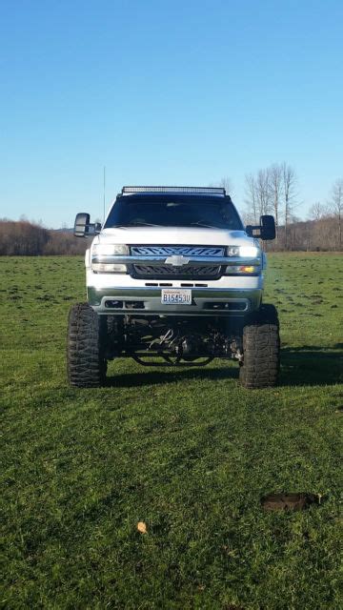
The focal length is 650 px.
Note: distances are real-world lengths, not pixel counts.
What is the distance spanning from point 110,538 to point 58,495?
29.0 inches

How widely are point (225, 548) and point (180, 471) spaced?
122 cm

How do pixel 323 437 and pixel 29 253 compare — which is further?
pixel 29 253

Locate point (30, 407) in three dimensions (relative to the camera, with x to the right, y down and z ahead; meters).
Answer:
(-1.44, 1.05, 6.62)

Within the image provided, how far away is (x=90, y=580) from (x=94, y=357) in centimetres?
409

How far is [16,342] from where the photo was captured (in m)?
11.9

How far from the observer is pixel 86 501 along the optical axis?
13.4ft

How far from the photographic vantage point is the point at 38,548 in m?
3.48

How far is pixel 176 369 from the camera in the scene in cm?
893

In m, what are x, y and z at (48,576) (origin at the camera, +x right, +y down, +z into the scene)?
(-0.61, 1.34, 3.19)

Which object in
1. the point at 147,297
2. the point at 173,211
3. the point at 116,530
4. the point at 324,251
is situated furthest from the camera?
the point at 324,251

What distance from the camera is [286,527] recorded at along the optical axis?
12.3ft

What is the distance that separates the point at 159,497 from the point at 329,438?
6.37 ft

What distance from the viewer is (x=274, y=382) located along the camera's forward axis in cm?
732

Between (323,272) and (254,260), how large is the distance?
2992 centimetres

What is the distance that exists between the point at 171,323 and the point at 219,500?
3.34m

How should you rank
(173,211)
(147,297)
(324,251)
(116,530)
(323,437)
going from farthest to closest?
(324,251) > (173,211) > (147,297) > (323,437) > (116,530)

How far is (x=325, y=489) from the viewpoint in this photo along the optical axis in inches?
170

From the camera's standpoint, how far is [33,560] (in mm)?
3355

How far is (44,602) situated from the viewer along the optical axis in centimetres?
297

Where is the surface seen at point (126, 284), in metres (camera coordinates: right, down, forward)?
(-0.47, -0.21, 6.66)

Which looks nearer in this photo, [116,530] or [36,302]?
[116,530]

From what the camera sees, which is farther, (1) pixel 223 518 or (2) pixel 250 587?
(1) pixel 223 518
